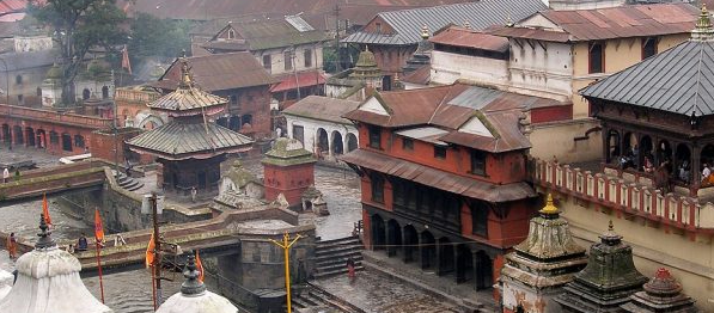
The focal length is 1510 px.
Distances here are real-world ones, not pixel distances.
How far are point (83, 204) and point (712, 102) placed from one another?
32.6 metres

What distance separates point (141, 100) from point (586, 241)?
35043 millimetres

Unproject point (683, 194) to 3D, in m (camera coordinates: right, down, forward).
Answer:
(8.83, 1.02, 40.43)

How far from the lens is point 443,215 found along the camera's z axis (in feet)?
156

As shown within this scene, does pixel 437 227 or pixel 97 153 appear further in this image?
pixel 97 153

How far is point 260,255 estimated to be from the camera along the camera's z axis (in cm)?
4953

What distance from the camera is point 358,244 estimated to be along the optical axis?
5237cm

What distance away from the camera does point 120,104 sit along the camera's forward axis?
75.8m

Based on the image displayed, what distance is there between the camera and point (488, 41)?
5409 centimetres

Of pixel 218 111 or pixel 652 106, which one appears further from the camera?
pixel 218 111

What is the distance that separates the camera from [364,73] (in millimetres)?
70400

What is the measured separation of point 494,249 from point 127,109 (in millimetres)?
34274

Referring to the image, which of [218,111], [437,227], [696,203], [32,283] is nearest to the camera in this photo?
[32,283]

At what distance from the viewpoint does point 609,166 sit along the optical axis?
1722 inches

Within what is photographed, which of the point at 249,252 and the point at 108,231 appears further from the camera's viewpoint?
the point at 108,231

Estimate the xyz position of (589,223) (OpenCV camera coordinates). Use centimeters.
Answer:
(672, 196, 4343)

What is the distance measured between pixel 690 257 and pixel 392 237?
1392 centimetres

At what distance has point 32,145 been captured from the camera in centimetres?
7718

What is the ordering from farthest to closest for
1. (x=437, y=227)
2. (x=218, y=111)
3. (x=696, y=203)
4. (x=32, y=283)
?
(x=218, y=111)
(x=437, y=227)
(x=696, y=203)
(x=32, y=283)

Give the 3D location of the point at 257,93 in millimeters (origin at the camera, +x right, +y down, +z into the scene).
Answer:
(-4924, -3116, 75008)

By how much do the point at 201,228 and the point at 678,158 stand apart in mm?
17373

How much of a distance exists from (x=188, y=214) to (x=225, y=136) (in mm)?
5643

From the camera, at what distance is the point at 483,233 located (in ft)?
149
